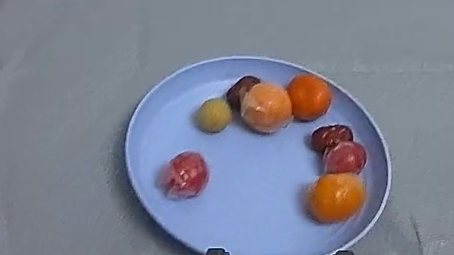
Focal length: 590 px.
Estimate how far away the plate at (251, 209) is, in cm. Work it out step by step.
Physical size ≈ 19.8 cm
Edge pixels: (126, 162), (389, 162)
Size in pixels = 389 - 126 = 263 px
Distance = focal length * physical size / size in pixels = 590 * 19.8 / 263 = 44.4 cm
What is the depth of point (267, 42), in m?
0.55
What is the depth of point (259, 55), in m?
0.54
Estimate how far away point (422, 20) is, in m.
0.61
